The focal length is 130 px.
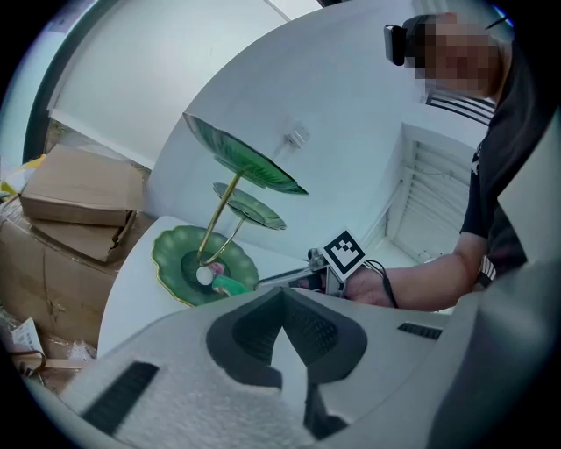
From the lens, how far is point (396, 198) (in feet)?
6.97

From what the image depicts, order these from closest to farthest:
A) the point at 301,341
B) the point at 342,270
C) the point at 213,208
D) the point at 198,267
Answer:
the point at 301,341
the point at 342,270
the point at 198,267
the point at 213,208

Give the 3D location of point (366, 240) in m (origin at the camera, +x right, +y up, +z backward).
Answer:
(2.147, -0.447, -2.896)

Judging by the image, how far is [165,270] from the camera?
178 millimetres

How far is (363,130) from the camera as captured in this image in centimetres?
66.1

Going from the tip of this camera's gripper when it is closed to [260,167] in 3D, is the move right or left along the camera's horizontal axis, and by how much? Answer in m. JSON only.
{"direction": "left", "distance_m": 0.023}

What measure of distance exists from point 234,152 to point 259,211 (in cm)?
29.0

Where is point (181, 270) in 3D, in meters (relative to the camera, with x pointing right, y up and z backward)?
(-0.198, -0.097, -0.222)

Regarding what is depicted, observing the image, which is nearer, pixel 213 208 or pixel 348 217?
pixel 213 208

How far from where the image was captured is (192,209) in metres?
0.43

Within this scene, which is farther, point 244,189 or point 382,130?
point 382,130

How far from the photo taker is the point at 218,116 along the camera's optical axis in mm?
320

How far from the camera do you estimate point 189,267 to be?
9.64 inches

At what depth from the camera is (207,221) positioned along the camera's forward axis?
48.9 centimetres

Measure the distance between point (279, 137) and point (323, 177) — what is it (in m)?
0.36

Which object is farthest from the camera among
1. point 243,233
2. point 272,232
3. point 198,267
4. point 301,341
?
point 272,232

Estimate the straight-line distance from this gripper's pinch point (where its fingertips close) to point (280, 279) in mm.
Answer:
108

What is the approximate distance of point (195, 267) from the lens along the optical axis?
254 mm

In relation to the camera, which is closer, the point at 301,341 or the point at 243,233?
the point at 301,341

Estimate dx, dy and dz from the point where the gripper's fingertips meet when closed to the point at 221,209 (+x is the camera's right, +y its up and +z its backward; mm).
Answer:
(-85, 71, -57)

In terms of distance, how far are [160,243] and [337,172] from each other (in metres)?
0.88

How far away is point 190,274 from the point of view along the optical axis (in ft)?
0.77

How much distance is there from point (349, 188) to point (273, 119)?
75.3 centimetres

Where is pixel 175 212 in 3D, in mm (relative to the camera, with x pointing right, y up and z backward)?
(-366, 35, -397)

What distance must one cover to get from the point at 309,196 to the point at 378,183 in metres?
1.00

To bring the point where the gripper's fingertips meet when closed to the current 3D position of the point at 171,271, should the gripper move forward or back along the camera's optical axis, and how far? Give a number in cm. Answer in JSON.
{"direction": "forward", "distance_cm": 8.3}

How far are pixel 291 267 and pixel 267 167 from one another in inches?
23.38
